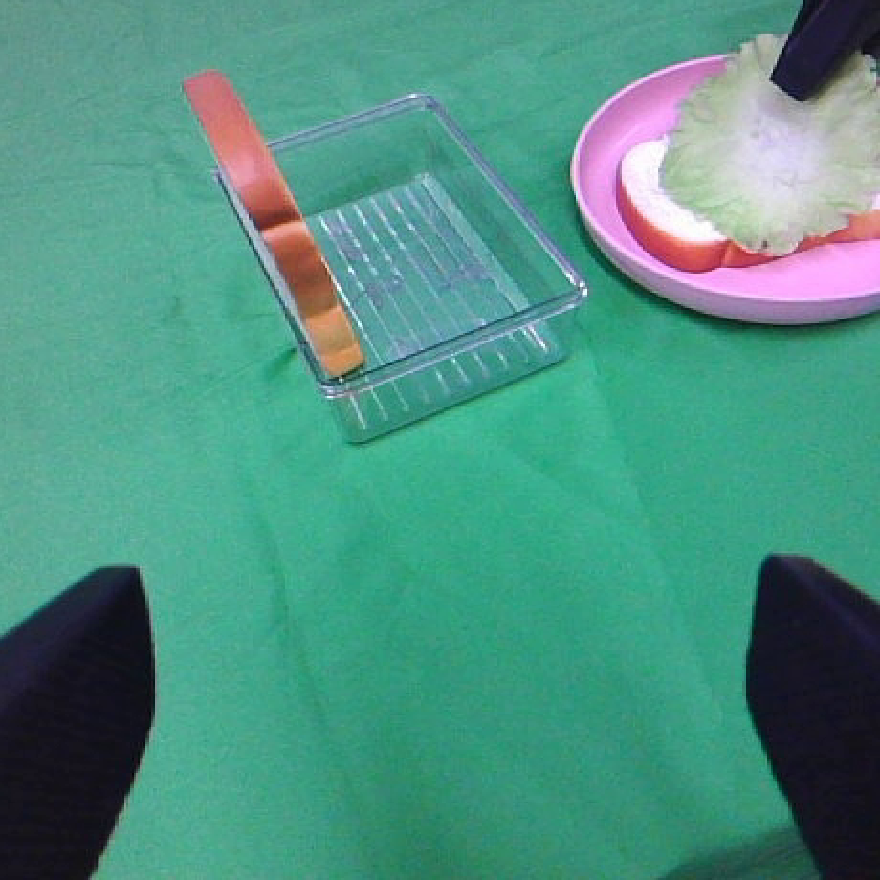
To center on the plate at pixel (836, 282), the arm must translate right.
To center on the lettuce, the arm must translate right.
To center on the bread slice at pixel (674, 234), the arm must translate right.
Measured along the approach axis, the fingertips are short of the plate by 366 mm.
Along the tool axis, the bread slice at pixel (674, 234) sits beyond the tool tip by 379 mm.
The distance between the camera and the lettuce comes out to 475 mm.
